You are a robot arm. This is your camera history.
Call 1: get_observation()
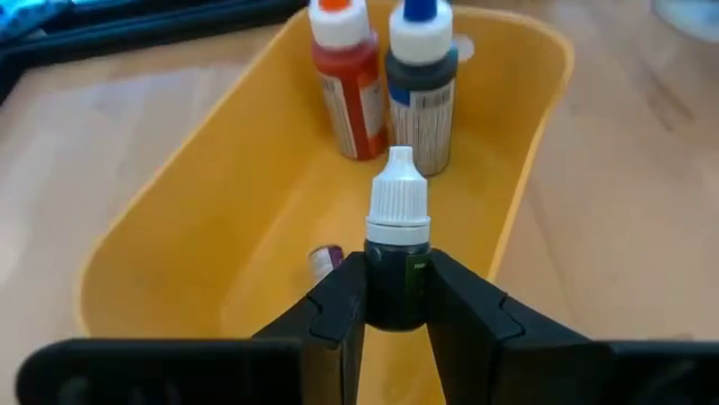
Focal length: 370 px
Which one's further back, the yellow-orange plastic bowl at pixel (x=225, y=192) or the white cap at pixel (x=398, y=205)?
yellow-orange plastic bowl
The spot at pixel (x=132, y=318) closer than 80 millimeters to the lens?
no
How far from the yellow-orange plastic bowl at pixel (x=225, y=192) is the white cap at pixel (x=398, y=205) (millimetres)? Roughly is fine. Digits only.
113
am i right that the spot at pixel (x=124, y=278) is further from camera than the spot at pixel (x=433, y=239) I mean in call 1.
no
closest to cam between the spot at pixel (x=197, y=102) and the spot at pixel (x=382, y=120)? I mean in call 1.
spot at pixel (x=382, y=120)
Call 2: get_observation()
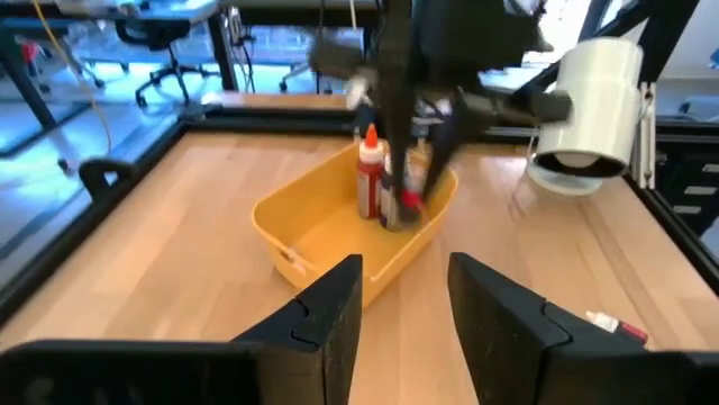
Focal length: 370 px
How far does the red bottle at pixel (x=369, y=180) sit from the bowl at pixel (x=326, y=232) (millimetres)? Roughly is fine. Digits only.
82
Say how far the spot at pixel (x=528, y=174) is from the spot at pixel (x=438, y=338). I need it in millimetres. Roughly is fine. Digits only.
312
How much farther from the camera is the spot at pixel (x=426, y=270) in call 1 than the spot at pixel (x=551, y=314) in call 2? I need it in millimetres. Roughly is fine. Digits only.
31
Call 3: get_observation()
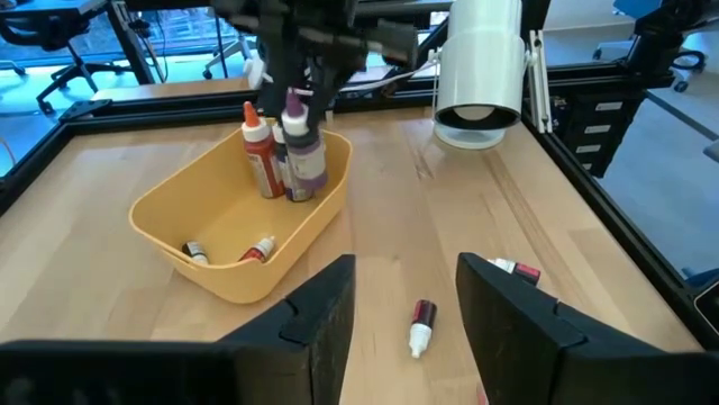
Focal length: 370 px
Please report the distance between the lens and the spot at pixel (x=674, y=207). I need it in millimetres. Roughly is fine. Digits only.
1467
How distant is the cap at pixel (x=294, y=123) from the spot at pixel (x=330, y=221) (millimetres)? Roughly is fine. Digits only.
125
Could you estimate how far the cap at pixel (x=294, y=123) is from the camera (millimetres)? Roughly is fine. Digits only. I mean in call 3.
340
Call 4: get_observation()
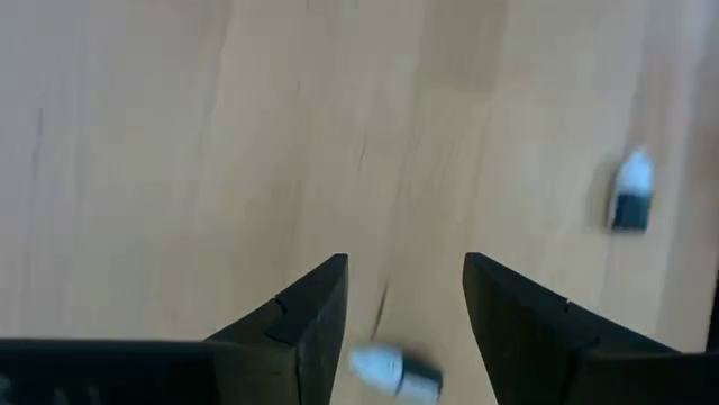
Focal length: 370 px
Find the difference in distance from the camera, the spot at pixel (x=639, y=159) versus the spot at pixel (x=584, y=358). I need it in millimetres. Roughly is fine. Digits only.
155
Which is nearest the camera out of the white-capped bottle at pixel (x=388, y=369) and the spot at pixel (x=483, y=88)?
white-capped bottle at pixel (x=388, y=369)
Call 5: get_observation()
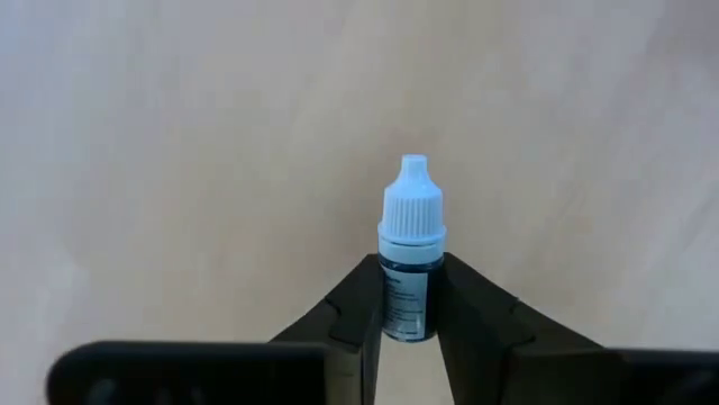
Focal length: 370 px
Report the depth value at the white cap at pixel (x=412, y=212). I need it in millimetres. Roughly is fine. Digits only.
93
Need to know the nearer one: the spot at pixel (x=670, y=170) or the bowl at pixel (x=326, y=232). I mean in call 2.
bowl at pixel (x=326, y=232)
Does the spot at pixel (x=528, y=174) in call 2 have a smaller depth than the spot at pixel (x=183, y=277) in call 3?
no
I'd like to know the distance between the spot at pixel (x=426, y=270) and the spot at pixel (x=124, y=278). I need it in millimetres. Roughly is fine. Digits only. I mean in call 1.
122
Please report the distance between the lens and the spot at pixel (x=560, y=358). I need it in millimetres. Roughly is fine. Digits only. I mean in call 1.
44
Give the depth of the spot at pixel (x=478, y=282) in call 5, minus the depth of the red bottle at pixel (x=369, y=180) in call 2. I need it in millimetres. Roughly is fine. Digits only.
-337
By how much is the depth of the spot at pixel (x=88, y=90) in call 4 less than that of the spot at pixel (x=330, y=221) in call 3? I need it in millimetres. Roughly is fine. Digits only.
264
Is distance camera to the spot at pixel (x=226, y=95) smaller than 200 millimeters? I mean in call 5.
yes
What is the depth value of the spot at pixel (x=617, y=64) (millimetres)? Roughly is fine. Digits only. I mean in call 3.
630
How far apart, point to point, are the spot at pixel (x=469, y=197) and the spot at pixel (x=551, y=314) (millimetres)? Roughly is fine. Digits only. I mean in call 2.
445
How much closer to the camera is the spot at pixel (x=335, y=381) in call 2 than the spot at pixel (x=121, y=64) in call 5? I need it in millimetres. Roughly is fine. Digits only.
58
